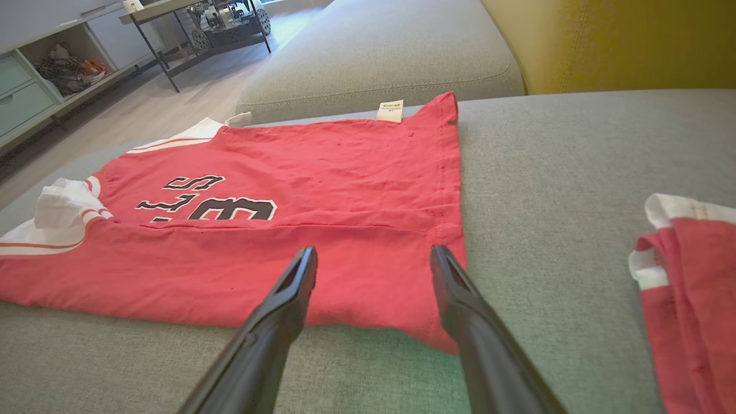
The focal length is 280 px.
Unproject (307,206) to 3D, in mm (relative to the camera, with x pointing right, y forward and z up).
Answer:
(-46, 213, 18)

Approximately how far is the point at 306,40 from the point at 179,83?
182.1cm

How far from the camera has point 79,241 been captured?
8.71 inches

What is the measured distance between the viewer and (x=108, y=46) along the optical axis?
6.121ft

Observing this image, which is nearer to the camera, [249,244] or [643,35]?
[249,244]

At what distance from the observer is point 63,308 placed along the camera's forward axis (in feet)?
0.642

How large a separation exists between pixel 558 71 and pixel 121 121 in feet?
7.184

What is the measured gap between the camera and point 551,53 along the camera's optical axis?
1.333ft

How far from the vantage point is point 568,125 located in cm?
24.4

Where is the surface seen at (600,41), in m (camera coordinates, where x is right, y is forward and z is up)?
(0.304, 0.355, 0.248)

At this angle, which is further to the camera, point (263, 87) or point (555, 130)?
point (263, 87)

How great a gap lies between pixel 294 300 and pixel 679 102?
394mm

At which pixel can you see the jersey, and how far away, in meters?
[321,202], 0.214 meters

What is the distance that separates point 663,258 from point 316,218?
181 mm

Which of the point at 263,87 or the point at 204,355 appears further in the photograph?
the point at 263,87

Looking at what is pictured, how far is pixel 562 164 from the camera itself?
207 mm

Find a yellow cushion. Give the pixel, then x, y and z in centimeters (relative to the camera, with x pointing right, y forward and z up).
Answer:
[604, 39], at (30.8, 35.2, 24.9)

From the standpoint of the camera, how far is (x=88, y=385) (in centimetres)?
16.2

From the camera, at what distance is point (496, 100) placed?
1.039 ft
